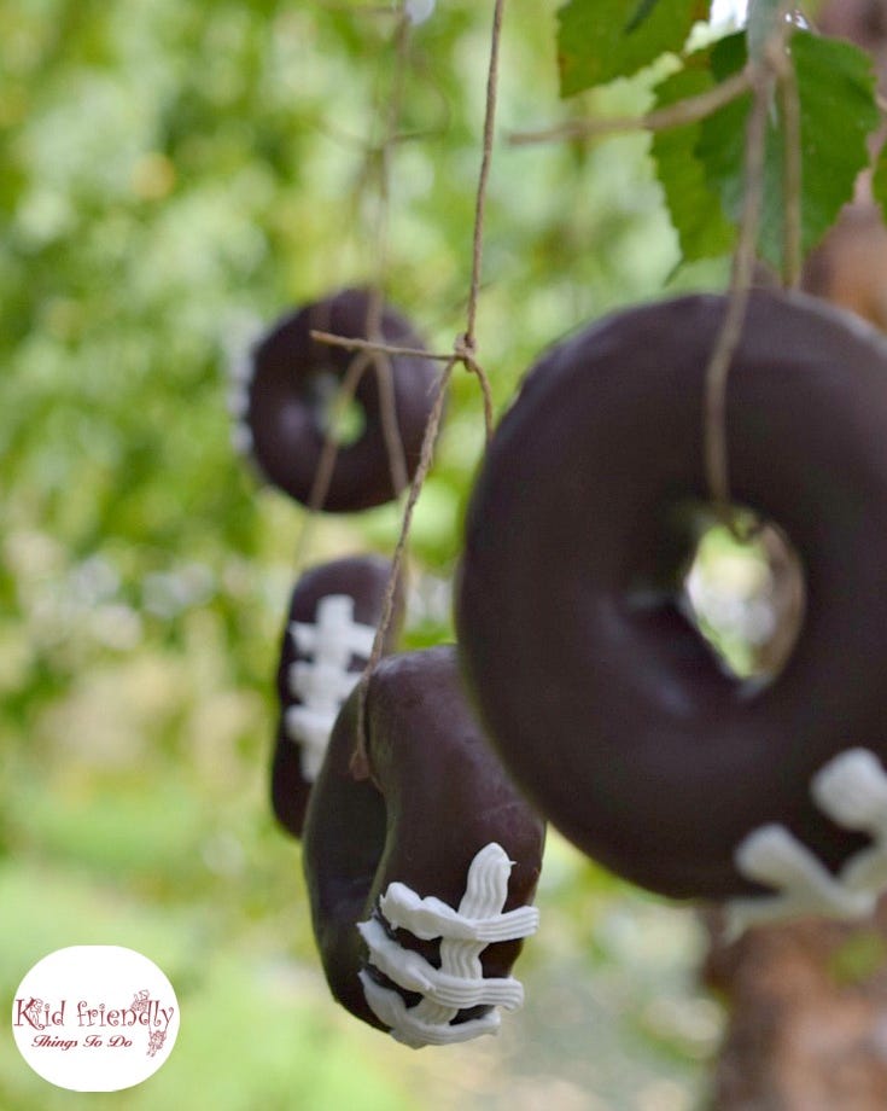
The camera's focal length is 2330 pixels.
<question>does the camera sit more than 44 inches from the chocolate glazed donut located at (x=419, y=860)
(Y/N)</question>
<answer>N</answer>
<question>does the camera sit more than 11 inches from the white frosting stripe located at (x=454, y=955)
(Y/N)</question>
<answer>Y</answer>
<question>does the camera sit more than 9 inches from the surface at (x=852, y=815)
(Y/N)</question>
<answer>Y</answer>
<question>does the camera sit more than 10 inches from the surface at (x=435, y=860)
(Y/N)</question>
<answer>Y</answer>
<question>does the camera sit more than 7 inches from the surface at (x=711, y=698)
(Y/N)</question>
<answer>Y</answer>
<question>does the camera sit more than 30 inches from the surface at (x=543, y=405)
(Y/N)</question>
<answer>N</answer>
